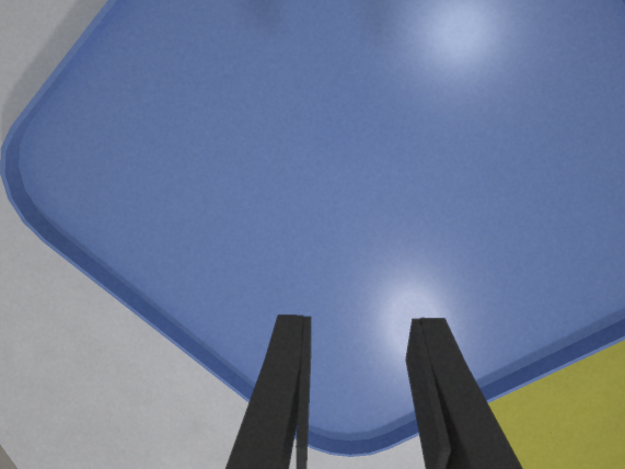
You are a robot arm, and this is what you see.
Prompt: How far are the tray at (x=362, y=173) and the point at (x=74, y=235) from each other?
A. 309 millimeters
B. 149 millimeters
Response: B

Prompt: For this photo, is the tray at (x=362, y=173) or the point at (x=173, y=273) closer to the camera?
A. the point at (x=173, y=273)
B. the tray at (x=362, y=173)
Response: B

Prompt: how far away is the point at (x=247, y=29) from the point at (x=173, y=273)
A. 59 millimeters
B. 27 millimeters
C. 12 millimeters
D. 128 millimeters
Response: D

Prompt: How far does the point at (x=247, y=29) lie from the point of view of this shot?
A. 322 millimeters
B. 186 millimeters
C. 559 millimeters
D. 971 millimeters
Response: B

Prompt: What is the depth value of the point at (x=26, y=13)?
A. 364 millimeters
B. 195 millimeters
C. 104 millimeters
Response: B

